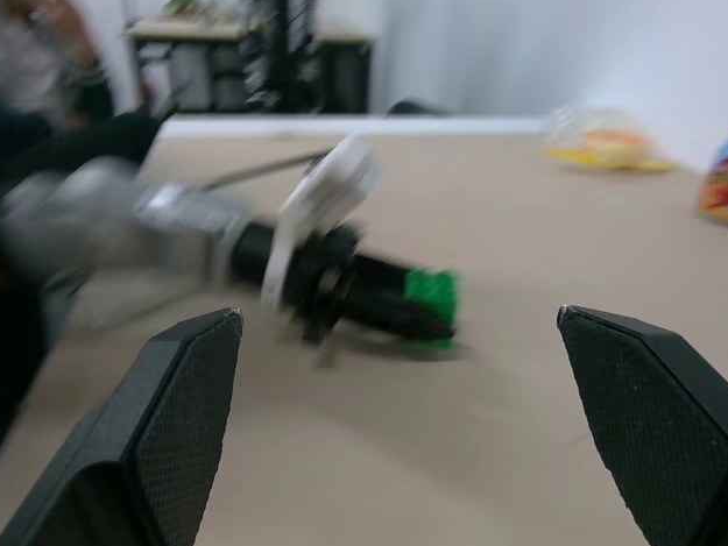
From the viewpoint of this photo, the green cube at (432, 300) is 290 millimeters away.
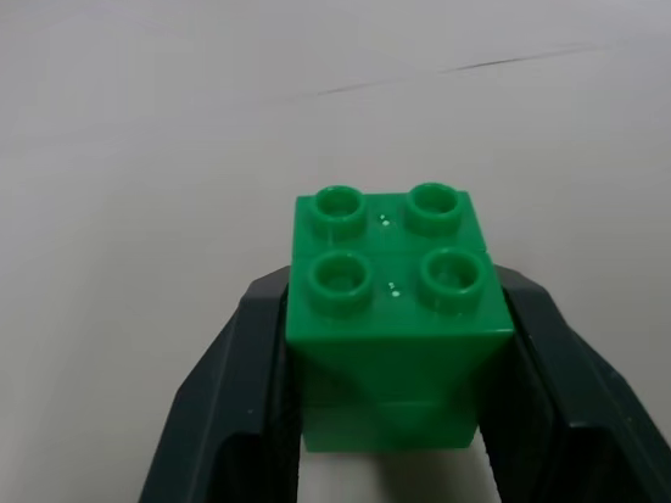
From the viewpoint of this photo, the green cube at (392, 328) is 66 millimeters away.
